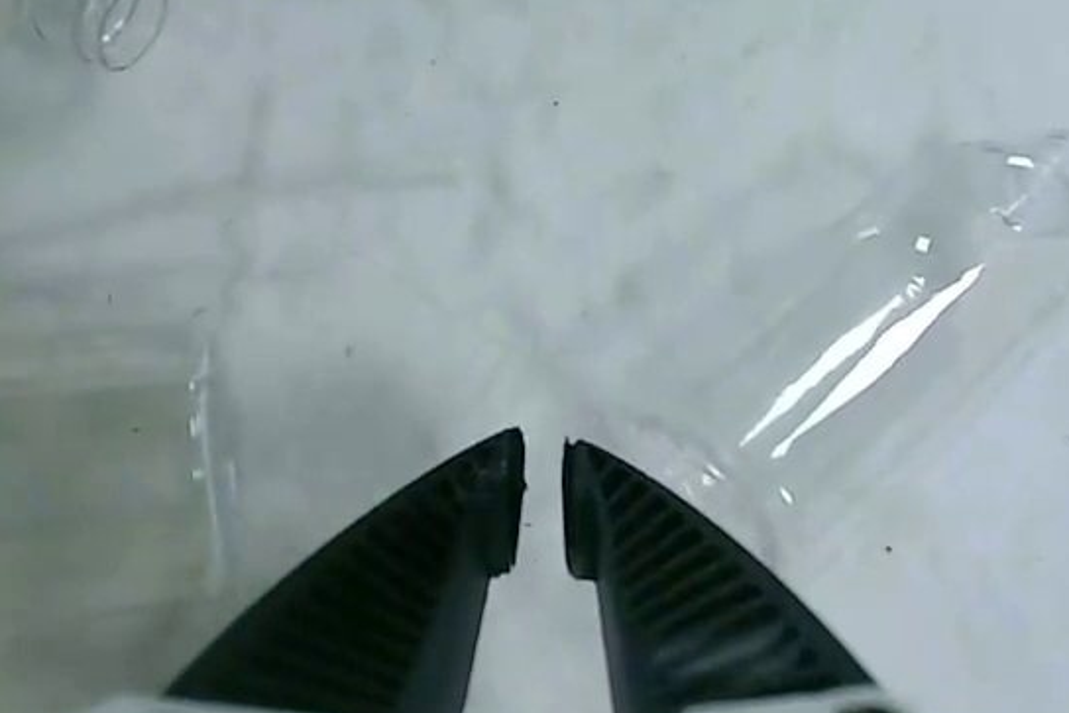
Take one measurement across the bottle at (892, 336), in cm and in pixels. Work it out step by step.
Actual span ≈ 4.8 cm
Edges: (807, 235), (956, 413)
Apparent span = √((956 − 807)² + (413 − 235)²) = 232 px
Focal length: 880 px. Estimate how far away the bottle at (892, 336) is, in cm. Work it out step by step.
Depth = focal length × actual span ÷ apparent span = 880 × 4.8 ÷ 232 = 18.2 cm
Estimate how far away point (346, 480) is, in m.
0.15
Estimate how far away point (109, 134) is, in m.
0.16
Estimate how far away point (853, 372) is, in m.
0.18
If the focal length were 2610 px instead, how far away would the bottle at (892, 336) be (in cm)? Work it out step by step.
Depth = focal length × actual span ÷ apparent span = 2610 × 4.8 ÷ 232 = 54.0 cm
